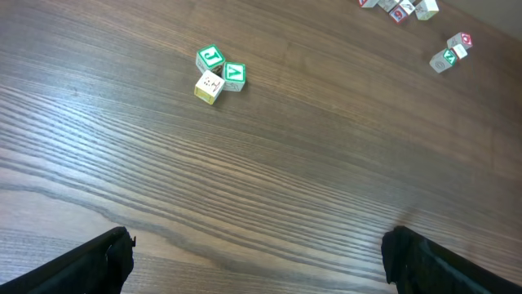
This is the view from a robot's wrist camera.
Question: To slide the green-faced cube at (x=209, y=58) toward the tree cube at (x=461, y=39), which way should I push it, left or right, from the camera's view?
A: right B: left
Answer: A

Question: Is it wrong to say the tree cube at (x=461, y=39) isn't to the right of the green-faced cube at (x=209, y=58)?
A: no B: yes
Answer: B

